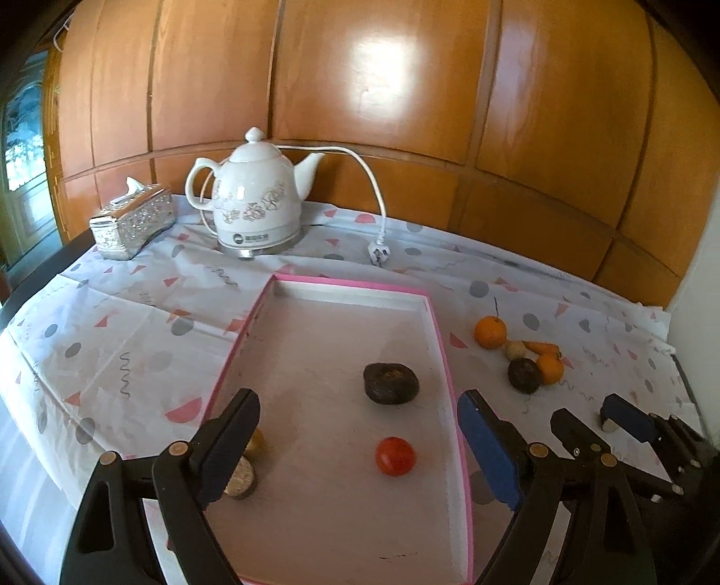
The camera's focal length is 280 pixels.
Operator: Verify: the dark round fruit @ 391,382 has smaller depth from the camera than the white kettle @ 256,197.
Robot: Yes.
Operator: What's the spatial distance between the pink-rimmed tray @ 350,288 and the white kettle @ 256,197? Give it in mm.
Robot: 191 mm.
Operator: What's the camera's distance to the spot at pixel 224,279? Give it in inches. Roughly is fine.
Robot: 13 in.
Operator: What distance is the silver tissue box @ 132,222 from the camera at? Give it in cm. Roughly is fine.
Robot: 36 cm.
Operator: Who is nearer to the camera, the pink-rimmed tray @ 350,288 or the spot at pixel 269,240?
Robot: The pink-rimmed tray @ 350,288.
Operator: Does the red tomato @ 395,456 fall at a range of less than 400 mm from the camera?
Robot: Yes.
